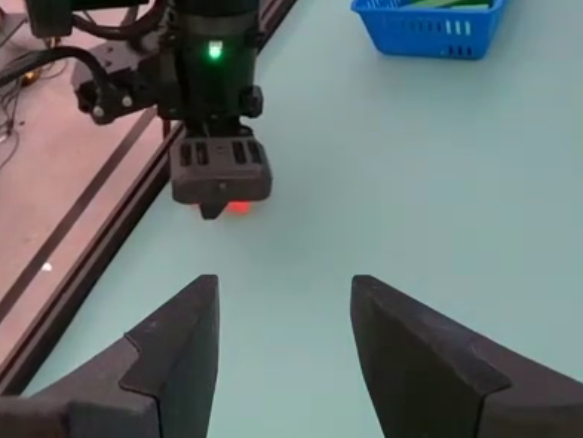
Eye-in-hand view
| point x=472, y=15 z-depth | 35.9 cm. |
| point-to-point distance point x=551, y=46–point x=472, y=15 | 7.4 cm. |
| sensor-to-point x=551, y=46 distance | 38.5 cm. |
